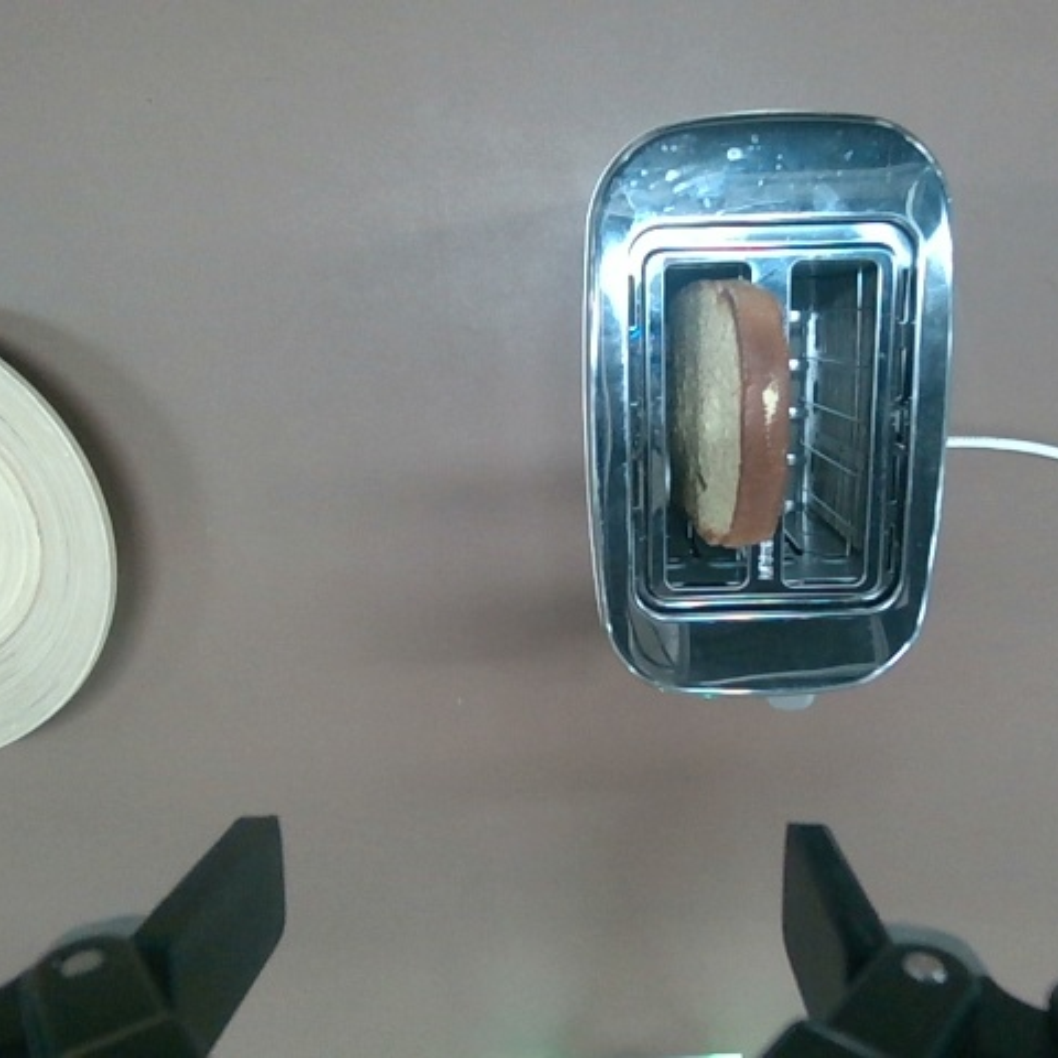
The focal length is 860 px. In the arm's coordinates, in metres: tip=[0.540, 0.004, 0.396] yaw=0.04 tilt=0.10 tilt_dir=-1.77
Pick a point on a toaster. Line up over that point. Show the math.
Toaster: pixel (816, 208)
Where the gripper would land: (589, 495)
Error right in the image ~ 0.097 m
Error up in the image ~ 0.147 m
Image right, in the arm's axes = (cos(yaw), sin(yaw)) = (cos(0.04), sin(0.04)) = (0.999, 0.040)
Image up, in the arm's axes = (-sin(yaw), cos(yaw)) = (-0.040, 0.999)
Move = error right * image right + error up * image up = 0.097 * (0.999, 0.040) + 0.147 * (-0.040, 0.999) = (0.091, 0.151) m
Goal = tip + move = (0.540, 0.004) + (0.091, 0.151) = (0.631, 0.155) m
Distance to move = sqrt(0.091**2 + 0.151**2) = 0.176 m
Lined up before the move (within 0.02 m)? 0.176 >= 0.02, so no
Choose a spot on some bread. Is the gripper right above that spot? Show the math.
Bread: pixel (728, 362)
Where the gripper would land: (589, 495)
Error right in the image ~ 0.059 m
Error up in the image ~ 0.088 m
Image right, in the arm's axes = (cos(yaw), sin(yaw)) = (cos(0.04), sin(0.04)) = (0.999, 0.040)
Image up, in the arm's axes = (-sin(yaw), cos(yaw)) = (-0.040, 0.999)
Move = error right * image right + error up * image up = 0.059 * (0.999, 0.040) + 0.088 * (-0.040, 0.999) = (0.055, 0.090) m
Goal = tip + move = (0.540, 0.004) + (0.055, 0.090) = (0.595, 0.094) m
Distance to move = sqrt(0.055**2 + 0.090**2) = 0.105 m
Lined up (within 0.02 m)? 0.105 >= 0.02, so no
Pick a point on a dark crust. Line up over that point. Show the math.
Dark crust: pixel (757, 314)
Where the gripper would land: (589, 495)
Error right in the image ~ 0.068 m
Error up in the image ~ 0.105 m
Image right, in the arm's axes = (cos(yaw), sin(yaw)) = (cos(0.04), sin(0.04)) = (0.999, 0.040)
Image up, in the arm's axes = (-sin(yaw), cos(yaw)) = (-0.040, 0.999)
Move = error right * image right + error up * image up = 0.068 * (0.999, 0.040) + 0.105 * (-0.040, 0.999) = (0.064, 0.108) m
Goal = tip + move = (0.540, 0.004) + (0.064, 0.108) = (0.604, 0.112) m
Distance to move = sqrt(0.064**2 + 0.108**2) = 0.126 m
Lined up before the move (within 0.02 m)? 0.126 >= 0.02, so no
